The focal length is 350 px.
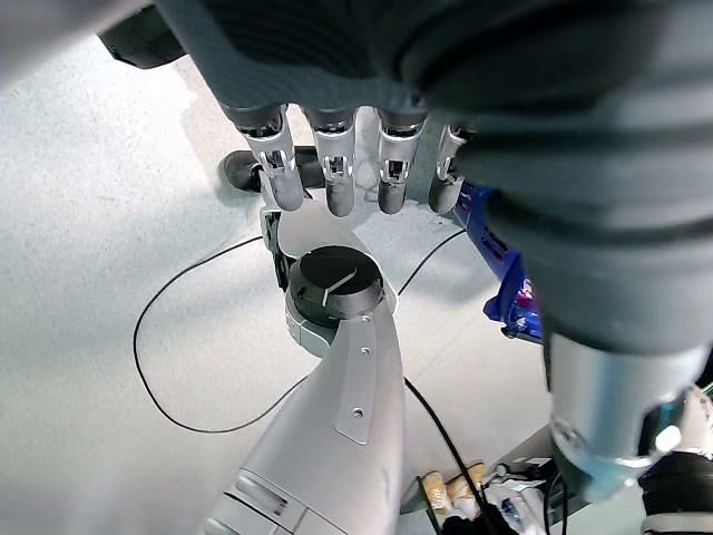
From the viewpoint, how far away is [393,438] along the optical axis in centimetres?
22.1

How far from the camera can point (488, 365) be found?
1.202 meters

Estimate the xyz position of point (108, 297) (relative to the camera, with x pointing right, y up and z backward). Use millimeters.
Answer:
(-521, -14, -721)

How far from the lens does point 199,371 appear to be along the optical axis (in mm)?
908

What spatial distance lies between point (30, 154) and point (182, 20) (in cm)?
72.3

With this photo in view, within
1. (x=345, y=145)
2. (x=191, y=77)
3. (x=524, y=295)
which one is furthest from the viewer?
(x=191, y=77)

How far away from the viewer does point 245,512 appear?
0.177 m

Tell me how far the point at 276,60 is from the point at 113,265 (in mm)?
781

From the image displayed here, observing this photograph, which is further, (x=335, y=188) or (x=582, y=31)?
(x=335, y=188)

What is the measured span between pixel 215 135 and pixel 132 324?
18.18 inches

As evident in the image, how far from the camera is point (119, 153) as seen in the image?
580mm

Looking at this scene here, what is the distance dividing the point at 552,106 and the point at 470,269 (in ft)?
2.859

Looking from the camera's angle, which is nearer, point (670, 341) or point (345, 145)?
point (670, 341)

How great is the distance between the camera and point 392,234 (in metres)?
0.768

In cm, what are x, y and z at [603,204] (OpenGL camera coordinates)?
(3.4, 1.2, -4.9)

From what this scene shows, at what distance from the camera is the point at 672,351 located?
0.065 metres

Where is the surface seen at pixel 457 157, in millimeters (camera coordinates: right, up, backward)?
(18, 25, -65)

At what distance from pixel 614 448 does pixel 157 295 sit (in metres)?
0.825

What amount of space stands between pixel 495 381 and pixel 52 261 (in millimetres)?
1297

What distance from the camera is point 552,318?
7.5cm

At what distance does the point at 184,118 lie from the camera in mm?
572

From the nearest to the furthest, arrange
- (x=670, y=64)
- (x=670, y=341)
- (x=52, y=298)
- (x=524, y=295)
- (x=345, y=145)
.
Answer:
(x=670, y=64) < (x=670, y=341) < (x=345, y=145) < (x=524, y=295) < (x=52, y=298)

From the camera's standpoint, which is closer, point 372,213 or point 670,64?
point 670,64
